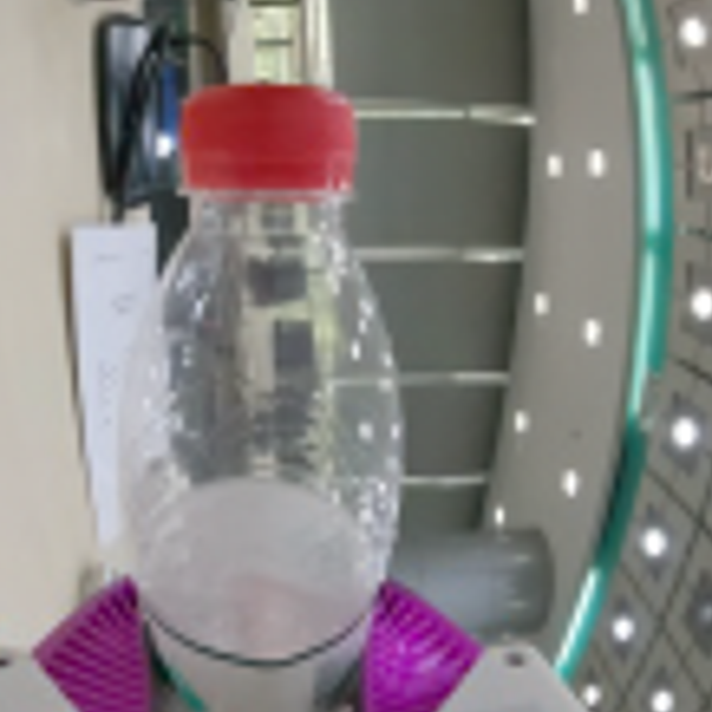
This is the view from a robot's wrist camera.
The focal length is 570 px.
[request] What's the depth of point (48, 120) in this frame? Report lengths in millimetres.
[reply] 368 millimetres
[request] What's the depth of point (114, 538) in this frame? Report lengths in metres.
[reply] 0.504 metres
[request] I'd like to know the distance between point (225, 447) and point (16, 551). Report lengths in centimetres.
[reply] 33.1 centimetres
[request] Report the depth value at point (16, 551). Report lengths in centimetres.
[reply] 31.5 centimetres
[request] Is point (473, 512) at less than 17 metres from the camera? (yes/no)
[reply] yes
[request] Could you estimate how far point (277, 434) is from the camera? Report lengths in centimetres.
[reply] 8.3 centimetres
